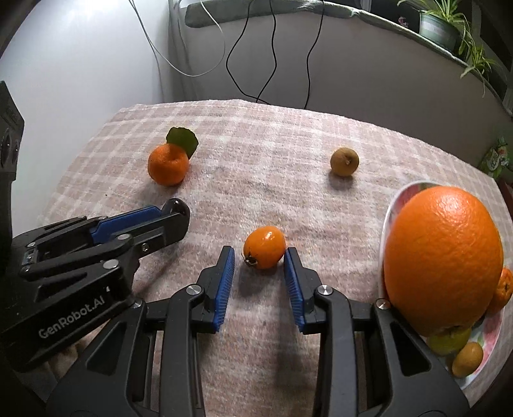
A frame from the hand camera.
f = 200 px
Question: To help someone find the brown fruit at x=344, y=161, should I tell them to look right of the small orange fruit at x=264, y=246 in the image?
Answer: Yes.

Question: In a left-right mirrored copy of the photo, which side of the brown fruit at x=344, y=161 is the small orange fruit at x=264, y=246 on, right or left?
Answer: Right.

